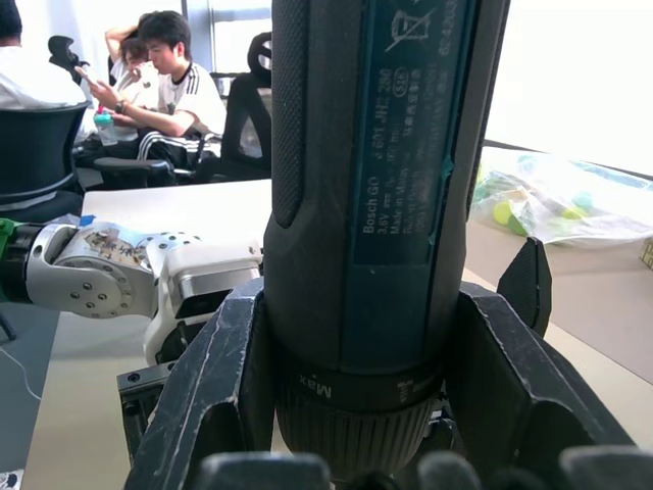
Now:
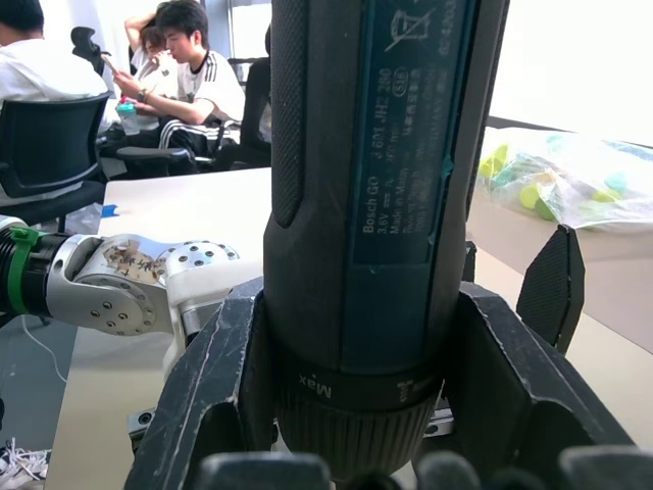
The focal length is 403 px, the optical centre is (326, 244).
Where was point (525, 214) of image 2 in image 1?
[499, 230]
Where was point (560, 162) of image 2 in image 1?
[531, 181]
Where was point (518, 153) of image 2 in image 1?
[492, 171]
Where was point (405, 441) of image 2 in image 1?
on the gripper
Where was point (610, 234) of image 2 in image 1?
[577, 249]
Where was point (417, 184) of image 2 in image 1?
on the gripper
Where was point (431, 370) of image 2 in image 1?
on the gripper
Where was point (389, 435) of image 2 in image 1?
on the gripper
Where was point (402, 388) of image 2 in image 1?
on the gripper
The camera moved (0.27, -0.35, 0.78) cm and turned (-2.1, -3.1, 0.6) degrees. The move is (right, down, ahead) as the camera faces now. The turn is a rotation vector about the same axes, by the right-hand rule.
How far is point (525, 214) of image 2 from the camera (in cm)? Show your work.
In image 1: (499, 230)
Lens distortion: small
Without the rotation = (499, 230) rotated by (2.1, 3.1, -0.6) degrees = (526, 213)
Shift in x = 526 - 525 = 1 px, too small to triangulate
Estimated depth: about 53.0 cm
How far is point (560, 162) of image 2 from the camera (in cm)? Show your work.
In image 1: (531, 181)
Lens distortion: small
Without the rotation = (531, 181) rotated by (2.1, 3.1, -0.6) degrees = (560, 161)
Shift in y = 161 - 162 = -1 px, too small to triangulate
Estimated depth: about 55.3 cm
